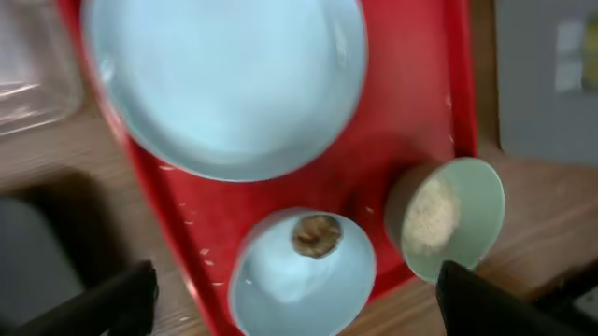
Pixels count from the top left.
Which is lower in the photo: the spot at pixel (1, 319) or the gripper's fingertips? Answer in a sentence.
The spot at pixel (1, 319) is lower in the photo.
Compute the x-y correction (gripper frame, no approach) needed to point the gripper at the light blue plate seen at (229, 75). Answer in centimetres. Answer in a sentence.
The alignment correction needed for the light blue plate seen at (229, 75) in the gripper's frame is 5.1 centimetres left and 3.6 centimetres up.
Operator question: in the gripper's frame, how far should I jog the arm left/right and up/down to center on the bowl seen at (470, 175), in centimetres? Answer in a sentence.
In the gripper's frame, pointing the fingers straight at the bowl seen at (470, 175) calls for a shift of 16.7 centimetres right and 6.3 centimetres down.
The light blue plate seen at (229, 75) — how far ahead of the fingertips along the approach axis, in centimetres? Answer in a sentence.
Ignoring sideways offset, the light blue plate seen at (229, 75) is ahead of the fingertips along the tool axis by 15.9 centimetres.
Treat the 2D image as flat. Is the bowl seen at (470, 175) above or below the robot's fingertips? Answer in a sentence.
In the 2D image, the bowl seen at (470, 175) is above the robot's fingertips.
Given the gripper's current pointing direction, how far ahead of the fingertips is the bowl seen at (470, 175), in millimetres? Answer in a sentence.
The fingertips would draw level with the bowl seen at (470, 175) after a forward move of 191 millimetres.
